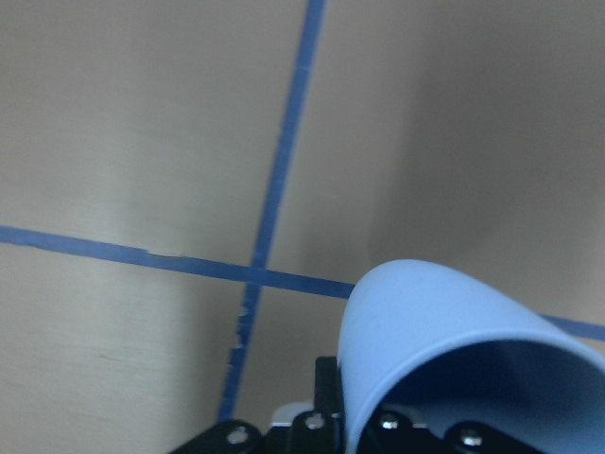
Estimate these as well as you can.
What distance separates the surface at [383, 150] from the camera in m?
Answer:
0.253
What distance separates the surface at [226, 57] from the camera in m?
Answer:
0.239
What distance separates the surface at [265, 84] from the camera in m?
Answer:
0.243
What distance separates the surface at [282, 423] from the camera in m?
Answer:
0.121
What distance separates the surface at [455, 235] from the camera in m?
Answer:
0.265
What distance separates the surface at [566, 342] from the camera in m?
Answer:
0.159
How much is the distance from the surface at [430, 257] to the surface at [455, 235] in m?
Answer:
0.020
the depth at the surface at [430, 257] in m?
Answer:
0.266
